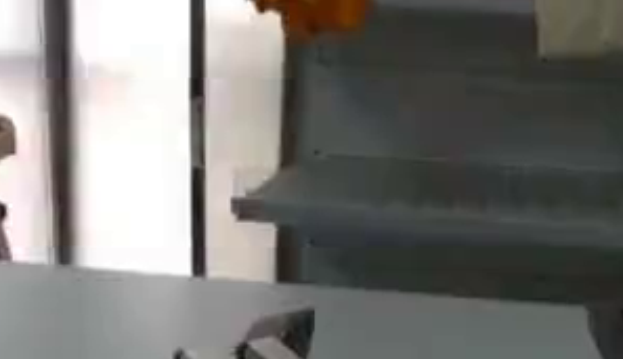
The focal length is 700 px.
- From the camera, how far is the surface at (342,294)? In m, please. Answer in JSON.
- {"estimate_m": 0.602}
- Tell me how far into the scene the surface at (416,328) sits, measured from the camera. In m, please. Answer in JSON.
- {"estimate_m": 0.531}
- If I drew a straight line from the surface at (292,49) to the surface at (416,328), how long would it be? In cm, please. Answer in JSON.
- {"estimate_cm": 107.5}
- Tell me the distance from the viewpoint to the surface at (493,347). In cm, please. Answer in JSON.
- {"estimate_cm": 49.5}
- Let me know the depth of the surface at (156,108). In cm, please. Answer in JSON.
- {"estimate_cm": 189.1}
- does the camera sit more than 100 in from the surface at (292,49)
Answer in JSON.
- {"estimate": false}
